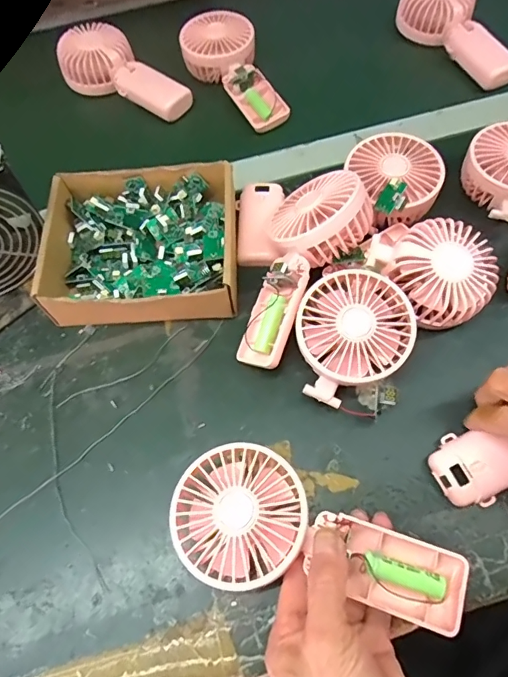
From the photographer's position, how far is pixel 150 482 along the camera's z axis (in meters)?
0.354

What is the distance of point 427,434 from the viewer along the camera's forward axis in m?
0.363

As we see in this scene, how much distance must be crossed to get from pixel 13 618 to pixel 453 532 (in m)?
0.309

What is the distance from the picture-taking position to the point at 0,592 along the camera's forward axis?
1.066 ft

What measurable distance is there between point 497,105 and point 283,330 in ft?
1.276

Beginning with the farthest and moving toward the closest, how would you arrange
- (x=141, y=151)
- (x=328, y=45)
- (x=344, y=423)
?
(x=141, y=151) → (x=328, y=45) → (x=344, y=423)

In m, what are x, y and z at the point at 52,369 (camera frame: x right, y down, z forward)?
(-0.172, 0.027, 0.397)

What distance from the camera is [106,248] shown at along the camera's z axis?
432 mm

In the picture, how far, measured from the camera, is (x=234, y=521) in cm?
29.2

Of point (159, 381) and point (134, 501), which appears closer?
point (134, 501)

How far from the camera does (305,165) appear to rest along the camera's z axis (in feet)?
1.616

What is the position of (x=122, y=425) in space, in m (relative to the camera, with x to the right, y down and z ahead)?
(-0.104, 0.069, 0.370)

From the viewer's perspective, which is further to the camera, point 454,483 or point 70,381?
point 70,381

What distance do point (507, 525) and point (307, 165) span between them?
0.375 metres

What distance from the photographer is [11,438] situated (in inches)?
14.69

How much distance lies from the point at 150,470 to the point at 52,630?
0.118 metres

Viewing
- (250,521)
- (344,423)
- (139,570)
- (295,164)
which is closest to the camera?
(250,521)

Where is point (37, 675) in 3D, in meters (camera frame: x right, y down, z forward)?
(-0.140, 0.218, 0.300)

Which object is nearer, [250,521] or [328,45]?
[250,521]

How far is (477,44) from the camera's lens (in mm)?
529

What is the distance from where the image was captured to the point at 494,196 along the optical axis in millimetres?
424

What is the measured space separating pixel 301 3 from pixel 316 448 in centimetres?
66.0

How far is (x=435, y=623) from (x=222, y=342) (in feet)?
0.810
